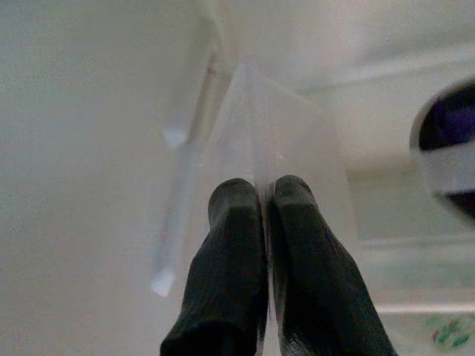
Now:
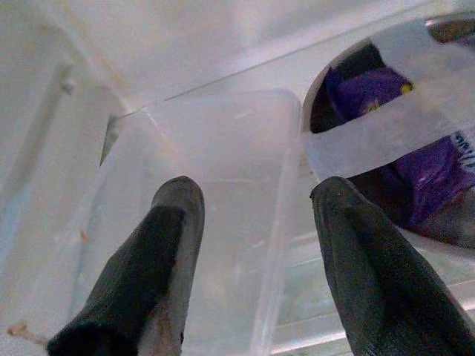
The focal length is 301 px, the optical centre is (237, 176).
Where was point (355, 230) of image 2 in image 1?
on the gripper
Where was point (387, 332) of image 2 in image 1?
on the gripper
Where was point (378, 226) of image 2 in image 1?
on the gripper
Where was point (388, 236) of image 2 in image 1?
on the gripper
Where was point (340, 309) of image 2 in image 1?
on the gripper
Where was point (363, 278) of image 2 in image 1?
on the gripper
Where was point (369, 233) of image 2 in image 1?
on the gripper
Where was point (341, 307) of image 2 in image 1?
on the gripper
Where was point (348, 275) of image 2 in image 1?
on the gripper
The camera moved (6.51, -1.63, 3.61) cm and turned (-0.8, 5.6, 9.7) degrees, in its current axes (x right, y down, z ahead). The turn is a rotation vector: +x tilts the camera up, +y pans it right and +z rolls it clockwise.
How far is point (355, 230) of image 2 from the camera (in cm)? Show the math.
Match in image 1: it moves with the camera, so can't triangulate
Depth by eye: about 7.0 cm
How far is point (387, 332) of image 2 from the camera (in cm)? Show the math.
Match in image 1: it moves with the camera, so can't triangulate
Depth by eye: about 5.7 cm
